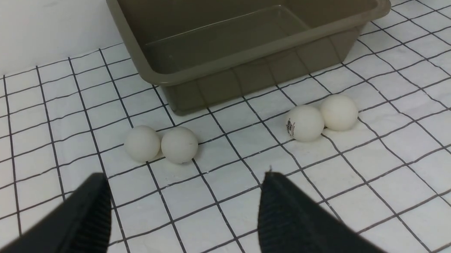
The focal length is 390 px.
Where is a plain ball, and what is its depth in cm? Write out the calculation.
Pixel: (142, 143)
Opposite edges: (136, 161), (149, 127)
Size in the image = √((149 - 136)² + (161 - 127)²) = 36 px
True size ≈ 4.0 cm
Depth = focal length × true size / size in the image = 390 × 4.0 / 36 = 43.3 cm
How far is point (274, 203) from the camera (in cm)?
10.3
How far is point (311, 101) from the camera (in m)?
0.487
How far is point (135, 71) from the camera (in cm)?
56.3
